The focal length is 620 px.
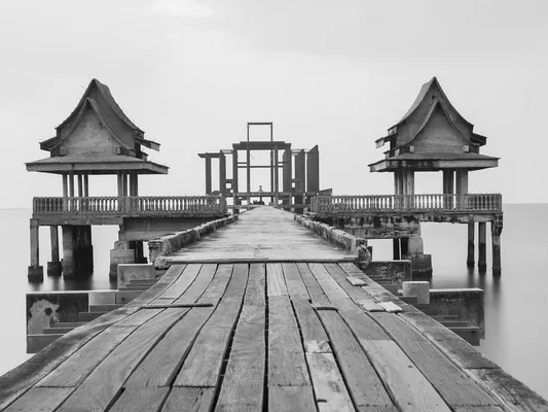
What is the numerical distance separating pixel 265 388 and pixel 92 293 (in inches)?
152

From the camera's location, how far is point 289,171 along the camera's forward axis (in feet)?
134

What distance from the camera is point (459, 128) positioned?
105 ft

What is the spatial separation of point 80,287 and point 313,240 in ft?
58.0

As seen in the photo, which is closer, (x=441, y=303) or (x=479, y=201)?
(x=441, y=303)

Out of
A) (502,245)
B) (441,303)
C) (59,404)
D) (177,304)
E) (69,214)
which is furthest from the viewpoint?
(502,245)

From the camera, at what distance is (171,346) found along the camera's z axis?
3.83 m

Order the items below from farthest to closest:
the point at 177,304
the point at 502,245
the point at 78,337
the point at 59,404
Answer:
the point at 502,245 > the point at 177,304 > the point at 78,337 > the point at 59,404

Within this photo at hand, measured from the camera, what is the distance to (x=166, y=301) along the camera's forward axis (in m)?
5.41

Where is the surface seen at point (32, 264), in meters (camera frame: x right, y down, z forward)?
(-10.91, 2.62, 27.83)

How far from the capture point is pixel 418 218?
26.8m

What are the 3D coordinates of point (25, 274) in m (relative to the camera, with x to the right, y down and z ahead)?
(-14.83, 4.08, 36.75)

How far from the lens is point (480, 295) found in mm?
6967

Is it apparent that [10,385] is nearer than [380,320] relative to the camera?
Yes

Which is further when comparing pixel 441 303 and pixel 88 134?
pixel 88 134

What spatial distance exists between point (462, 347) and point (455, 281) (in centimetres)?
2596

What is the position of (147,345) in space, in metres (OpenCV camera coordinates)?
(-0.79, 0.87, 3.85)

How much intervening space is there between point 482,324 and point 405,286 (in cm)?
118

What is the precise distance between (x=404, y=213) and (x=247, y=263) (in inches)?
775

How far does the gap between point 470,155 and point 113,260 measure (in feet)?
56.8

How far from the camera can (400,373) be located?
3.30 m

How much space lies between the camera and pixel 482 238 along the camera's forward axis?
29615 millimetres

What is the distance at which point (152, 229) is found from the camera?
26523 millimetres
